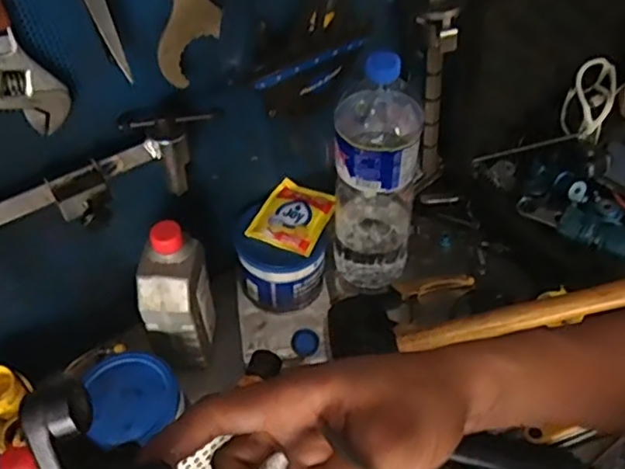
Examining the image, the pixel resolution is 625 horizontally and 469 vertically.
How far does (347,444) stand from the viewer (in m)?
0.27

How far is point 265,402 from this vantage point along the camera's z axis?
0.954ft

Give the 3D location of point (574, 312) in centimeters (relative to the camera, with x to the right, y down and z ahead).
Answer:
(26.9, 8.0, 63.5)

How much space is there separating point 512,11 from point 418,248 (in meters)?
0.30

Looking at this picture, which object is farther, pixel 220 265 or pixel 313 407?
pixel 220 265

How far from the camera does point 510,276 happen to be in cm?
75.1

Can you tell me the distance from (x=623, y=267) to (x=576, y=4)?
33.1 cm

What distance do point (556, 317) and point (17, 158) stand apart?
533mm

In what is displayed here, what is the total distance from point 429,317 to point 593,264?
193 millimetres

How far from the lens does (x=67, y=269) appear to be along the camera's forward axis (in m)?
0.62

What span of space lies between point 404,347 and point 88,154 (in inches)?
14.24

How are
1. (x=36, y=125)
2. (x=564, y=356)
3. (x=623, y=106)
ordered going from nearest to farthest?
(x=564, y=356), (x=36, y=125), (x=623, y=106)

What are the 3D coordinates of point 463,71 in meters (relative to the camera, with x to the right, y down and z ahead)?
(0.172, -0.185, 0.706)

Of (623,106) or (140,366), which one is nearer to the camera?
(140,366)

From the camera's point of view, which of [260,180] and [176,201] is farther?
[260,180]

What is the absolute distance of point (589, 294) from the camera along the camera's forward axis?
640 millimetres

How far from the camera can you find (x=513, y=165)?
2.612 feet

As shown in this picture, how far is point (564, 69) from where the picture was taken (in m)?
0.81

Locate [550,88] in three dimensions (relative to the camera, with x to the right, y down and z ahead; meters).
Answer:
(0.311, -0.191, 0.811)

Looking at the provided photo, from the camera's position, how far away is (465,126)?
0.77 metres

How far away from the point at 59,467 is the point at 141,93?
37.7 centimetres

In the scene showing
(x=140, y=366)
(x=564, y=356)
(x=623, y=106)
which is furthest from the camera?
(x=623, y=106)

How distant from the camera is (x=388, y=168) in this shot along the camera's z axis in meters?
0.59
